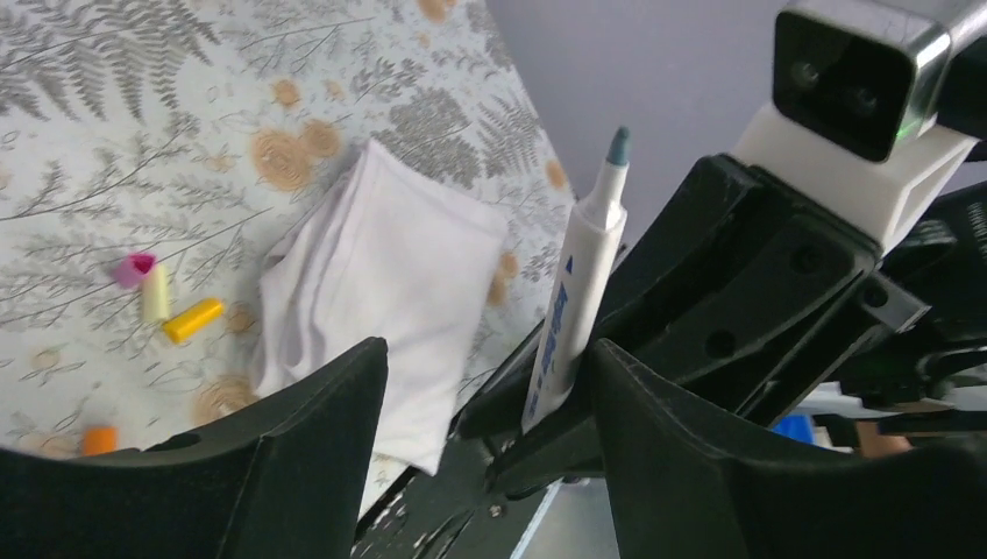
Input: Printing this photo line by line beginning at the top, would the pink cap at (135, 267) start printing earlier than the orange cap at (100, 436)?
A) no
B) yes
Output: B)
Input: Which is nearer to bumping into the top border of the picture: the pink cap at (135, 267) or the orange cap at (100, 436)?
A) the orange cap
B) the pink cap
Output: B)
